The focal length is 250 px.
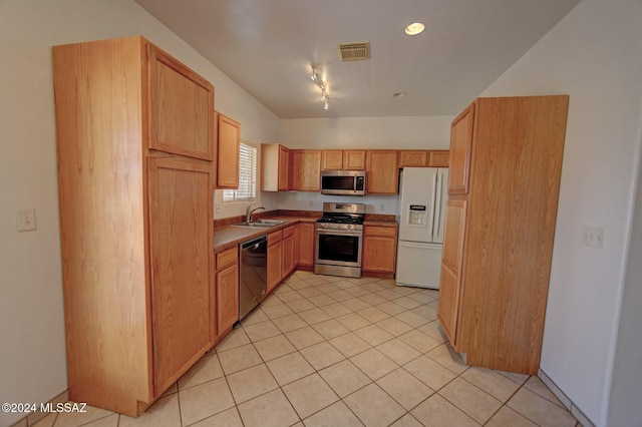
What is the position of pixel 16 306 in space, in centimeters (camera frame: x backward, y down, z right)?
(-133, 50, -164)

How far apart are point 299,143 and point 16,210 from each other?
13.4 feet

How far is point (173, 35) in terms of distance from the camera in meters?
2.28

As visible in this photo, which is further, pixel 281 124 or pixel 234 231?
pixel 281 124

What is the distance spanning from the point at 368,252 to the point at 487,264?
2259 mm

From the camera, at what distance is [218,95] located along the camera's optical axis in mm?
2951

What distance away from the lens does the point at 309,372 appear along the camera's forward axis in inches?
76.8

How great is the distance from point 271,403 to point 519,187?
7.82 feet

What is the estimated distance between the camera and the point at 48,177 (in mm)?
1453

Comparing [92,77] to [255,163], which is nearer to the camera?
[92,77]

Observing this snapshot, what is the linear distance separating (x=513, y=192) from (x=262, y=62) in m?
2.76

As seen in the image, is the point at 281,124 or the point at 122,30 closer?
the point at 122,30

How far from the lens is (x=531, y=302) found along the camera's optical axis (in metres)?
1.95

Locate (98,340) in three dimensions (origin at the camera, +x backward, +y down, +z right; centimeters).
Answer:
(-153, 78, -137)

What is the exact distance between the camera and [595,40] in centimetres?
161

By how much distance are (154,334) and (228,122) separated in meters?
2.07

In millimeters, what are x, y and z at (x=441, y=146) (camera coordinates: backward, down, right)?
(-4516, -1216, 2203)

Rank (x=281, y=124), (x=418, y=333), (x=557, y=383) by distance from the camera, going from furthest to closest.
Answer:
(x=281, y=124) > (x=418, y=333) > (x=557, y=383)

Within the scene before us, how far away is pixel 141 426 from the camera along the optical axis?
1448mm

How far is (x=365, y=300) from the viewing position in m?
3.31

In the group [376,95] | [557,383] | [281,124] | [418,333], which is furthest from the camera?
[281,124]

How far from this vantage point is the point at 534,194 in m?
1.90

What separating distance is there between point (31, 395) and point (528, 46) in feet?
14.7
